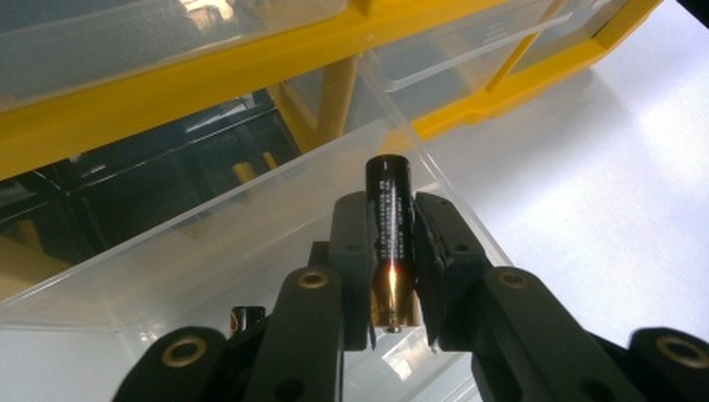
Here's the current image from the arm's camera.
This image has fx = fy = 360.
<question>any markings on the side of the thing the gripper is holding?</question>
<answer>Yes, there's small, light-coloured printed text running along its dark side.</answer>
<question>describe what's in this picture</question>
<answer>A black gripper holds a black-and-gold battery over an open clear plastic drawer, next to a yellow-framed organiser on a white surface.</answer>
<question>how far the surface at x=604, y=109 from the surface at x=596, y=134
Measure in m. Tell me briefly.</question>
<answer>It comes to 0.029 m.</answer>
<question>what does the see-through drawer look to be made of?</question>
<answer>Clear plastic</answer>
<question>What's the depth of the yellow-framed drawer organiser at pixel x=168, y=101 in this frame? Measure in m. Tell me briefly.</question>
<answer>Around 0.088 m.</answer>
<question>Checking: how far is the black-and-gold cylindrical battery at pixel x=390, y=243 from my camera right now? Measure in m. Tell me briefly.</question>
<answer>Around 0.090 m.</answer>
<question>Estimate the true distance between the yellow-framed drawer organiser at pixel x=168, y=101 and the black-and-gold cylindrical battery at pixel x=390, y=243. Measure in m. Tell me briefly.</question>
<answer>0.064 m</answer>
